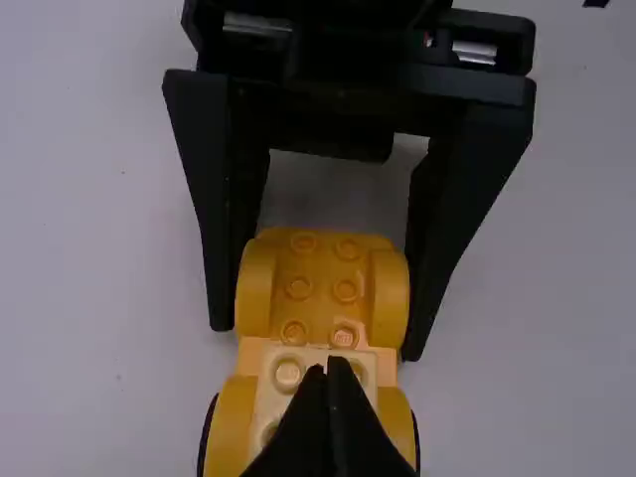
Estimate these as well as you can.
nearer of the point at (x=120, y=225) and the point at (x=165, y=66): The point at (x=120, y=225)
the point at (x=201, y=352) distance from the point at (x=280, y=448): 8.9 cm
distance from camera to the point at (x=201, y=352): 13.8 cm
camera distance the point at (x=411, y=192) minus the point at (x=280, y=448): 10.0 cm
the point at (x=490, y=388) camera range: 14.0 cm
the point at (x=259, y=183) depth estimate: 15.7 cm
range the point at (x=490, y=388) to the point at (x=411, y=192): 7.9 cm
